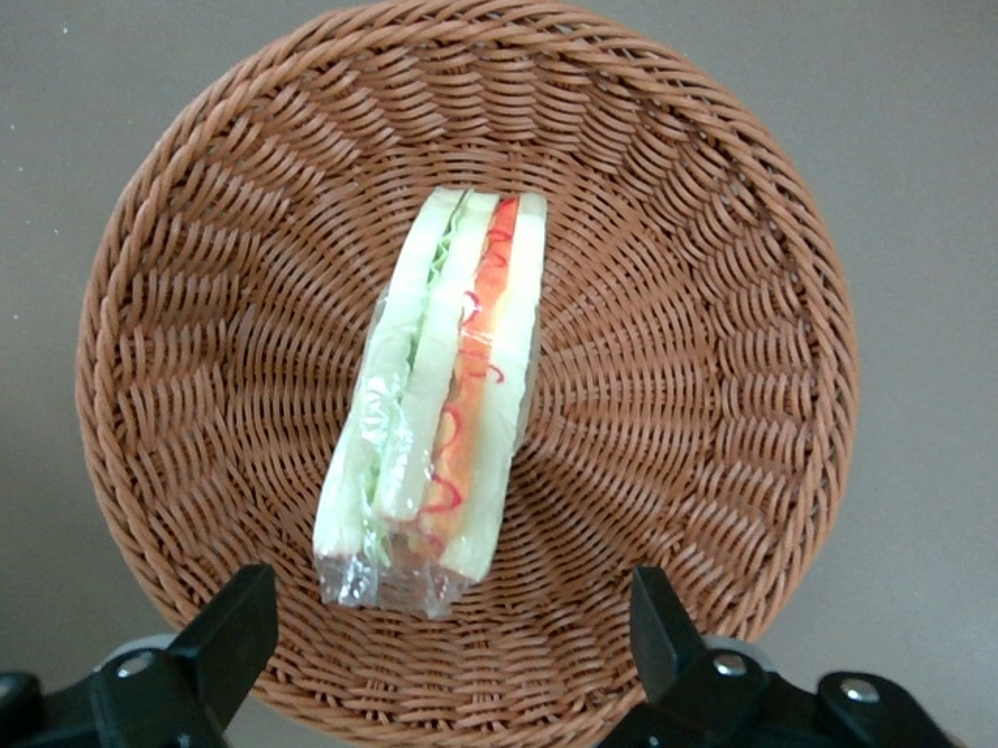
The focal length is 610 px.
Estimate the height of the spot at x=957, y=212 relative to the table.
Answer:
0.0 cm
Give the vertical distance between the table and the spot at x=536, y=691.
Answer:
4.3 cm
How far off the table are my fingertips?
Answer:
12.4 cm
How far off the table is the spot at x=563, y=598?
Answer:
1.5 cm
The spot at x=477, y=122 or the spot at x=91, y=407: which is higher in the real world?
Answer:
The spot at x=91, y=407
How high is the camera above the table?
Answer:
27.8 cm
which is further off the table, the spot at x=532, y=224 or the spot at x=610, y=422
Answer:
The spot at x=532, y=224
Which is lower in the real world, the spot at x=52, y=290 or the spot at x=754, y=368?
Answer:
The spot at x=52, y=290
